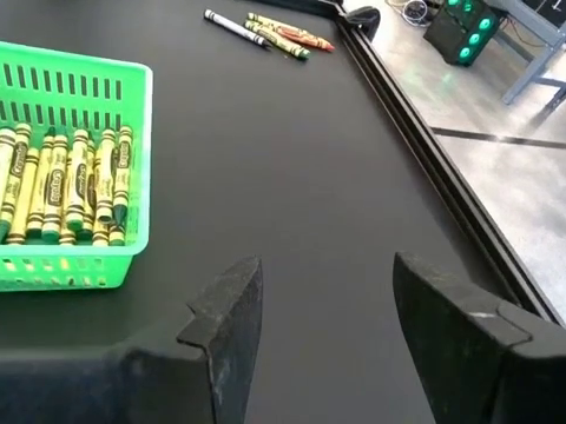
Between pixel (x=34, y=318) and pixel (x=162, y=345), which is further from where the shot was taken?
Pixel (x=34, y=318).
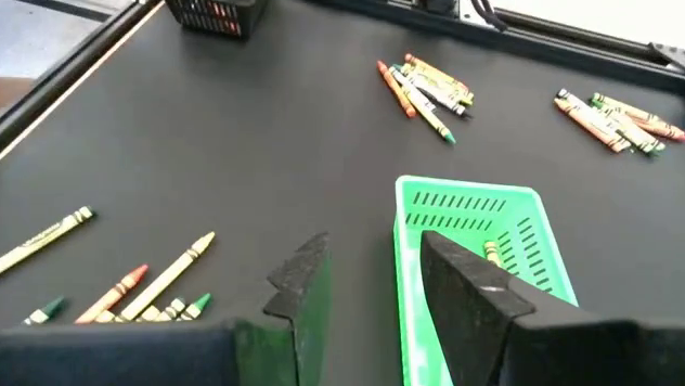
Between pixel (x=502, y=282) and pixel (x=138, y=261), which is further from where the shot was taken?
Pixel (x=138, y=261).
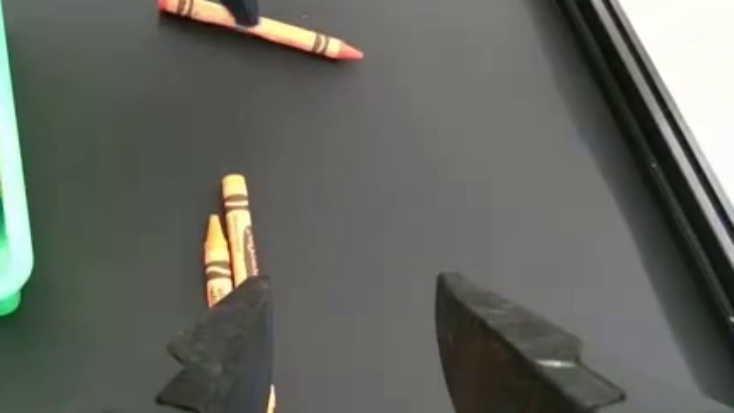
Between pixel (x=252, y=315) and pixel (x=138, y=36), which is further from where the shot was taken?
Pixel (x=138, y=36).
